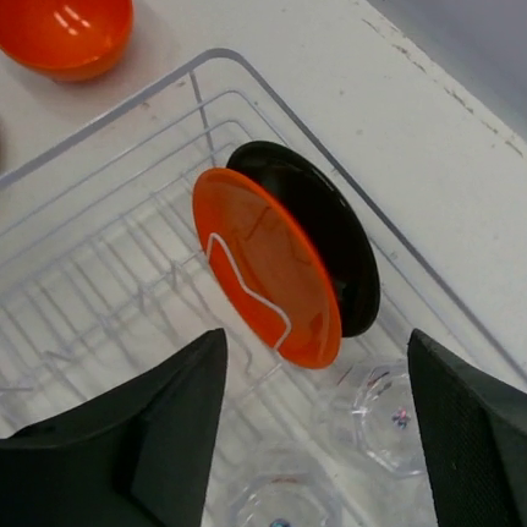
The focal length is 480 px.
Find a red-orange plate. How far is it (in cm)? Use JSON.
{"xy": [279, 264], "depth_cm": 30.2}
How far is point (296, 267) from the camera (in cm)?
28.5
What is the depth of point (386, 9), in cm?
48.7
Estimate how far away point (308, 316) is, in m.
0.303
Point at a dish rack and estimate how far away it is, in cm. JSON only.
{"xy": [48, 308], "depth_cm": 37.3}
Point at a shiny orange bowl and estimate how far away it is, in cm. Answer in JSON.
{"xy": [61, 20], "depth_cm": 40.9}
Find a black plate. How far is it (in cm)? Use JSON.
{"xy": [312, 198], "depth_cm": 27.6}
